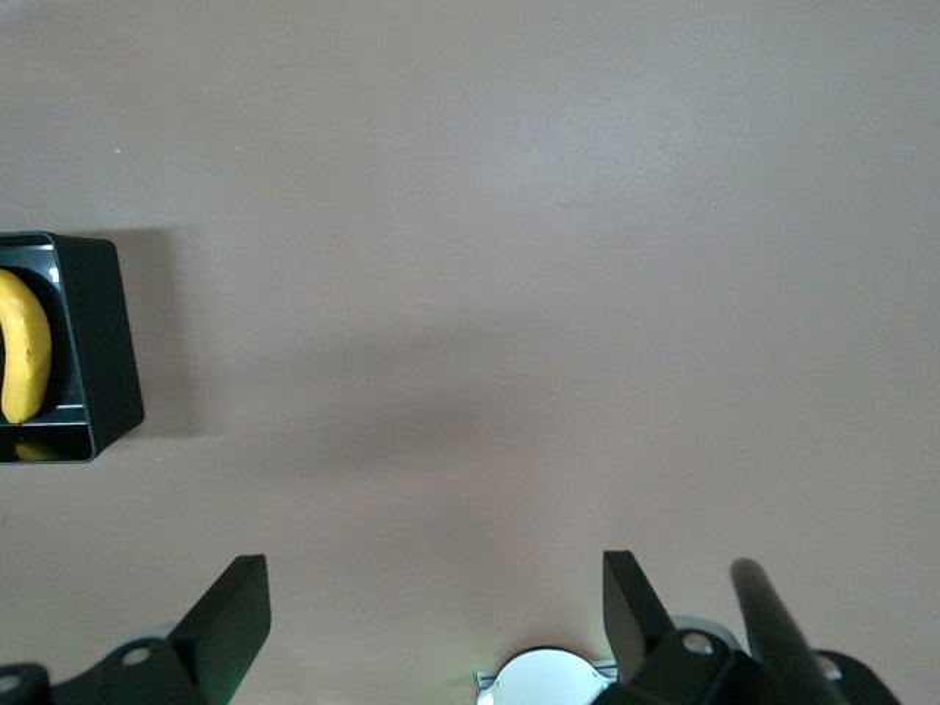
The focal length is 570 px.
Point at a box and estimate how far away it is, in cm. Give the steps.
Position in the image: (105, 337)
Edge pixels: (72, 237), (72, 463)
Size in pixels = 463 − 237 = 226 px
Physical size ≈ 24.4 cm
Distance from the camera = focal length × physical size / size in pixels = 570 × 24.4 / 226 = 61.5 cm
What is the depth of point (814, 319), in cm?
62.3
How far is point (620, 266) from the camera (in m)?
0.62
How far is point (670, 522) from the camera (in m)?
0.69
